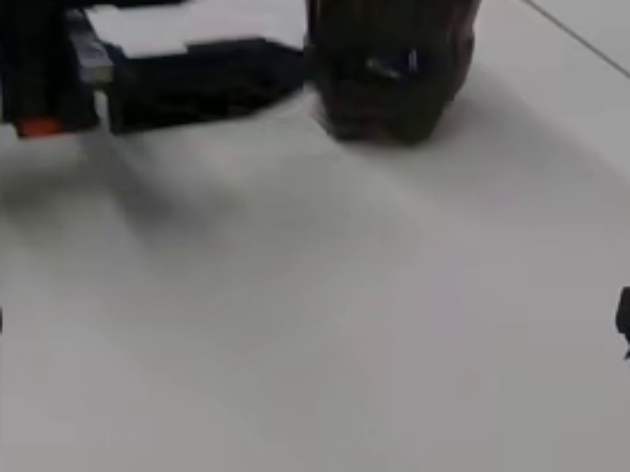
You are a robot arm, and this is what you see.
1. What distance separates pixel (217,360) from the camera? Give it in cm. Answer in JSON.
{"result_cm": 27.9}
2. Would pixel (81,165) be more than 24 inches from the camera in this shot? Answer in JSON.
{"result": false}
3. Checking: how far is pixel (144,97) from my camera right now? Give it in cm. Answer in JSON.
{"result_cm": 28.0}
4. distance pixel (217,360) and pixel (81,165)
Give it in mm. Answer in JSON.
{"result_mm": 111}
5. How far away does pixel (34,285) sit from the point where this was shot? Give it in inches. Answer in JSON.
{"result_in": 11.7}
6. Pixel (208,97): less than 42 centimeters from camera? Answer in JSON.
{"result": true}
